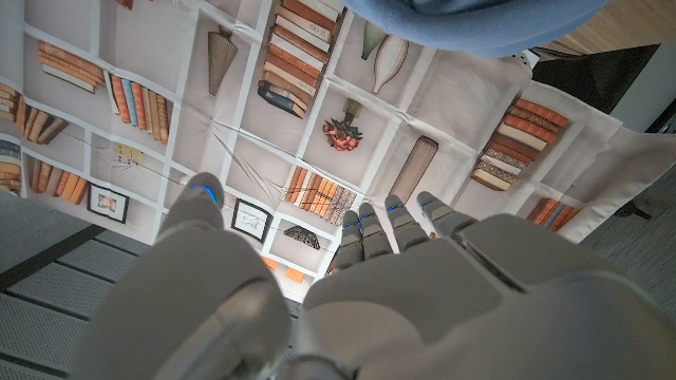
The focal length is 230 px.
Q: So how far away from us is pixel 472,192 in this picture? Tell me briefly.
A: 61.0 cm or so.
Q: Not the pixel distance, the real one: how far is pixel 614,225 from pixel 611,127? Tell me briefly.
A: I'd say 107.9 cm.
Q: Need the farther of pixel 466,44 and pixel 167,68 from the camera. Tell me briefly.
A: pixel 167,68
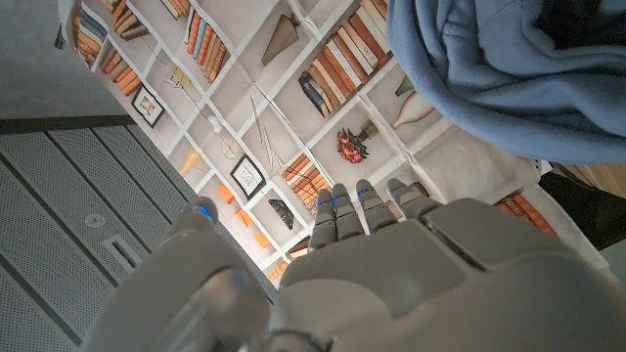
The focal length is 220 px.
Q: So how far away from us is pixel 495,173 in this picture? Tell me briefly.
A: 49.6 cm or so.
Q: Not the pixel distance, the real one: how far is pixel 84,292 from pixel 103,105? Tell me briefly.
A: I'd say 109.4 cm.
Q: Need the farther of pixel 103,105 and pixel 84,292 from the camera. Tell me briefly.
A: pixel 103,105
